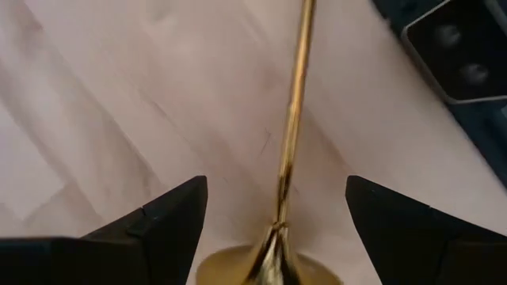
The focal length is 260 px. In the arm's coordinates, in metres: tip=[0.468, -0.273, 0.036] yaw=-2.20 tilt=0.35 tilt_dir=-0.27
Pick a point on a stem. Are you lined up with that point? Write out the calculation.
Stem: at (291, 119)
Spot straight below the gripper: (281, 177)
Offset right in the picture ≈ 0.005 m
Offset up in the picture ≈ 0.032 m
Picture right, in the arm's axes = (cos(yaw), sin(yaw)) = (cos(-2.20), sin(-2.20)) = (-0.589, -0.808)
Picture up, in the arm's axes = (-sin(yaw), cos(yaw)) = (0.808, -0.589)
Move = offset right · picture right + offset up · picture up = 0.005 · (-0.589, -0.808) + 0.032 · (0.808, -0.589) = (0.023, -0.023) m
New position = tip + move = (0.468, -0.273) + (0.023, -0.023) = (0.491, -0.296) m
Distance to move = √(0.023² + (-0.023)²) = 0.033 m
Lined up (within 0.02 m)? 0.033 ≥ 0.02, so no
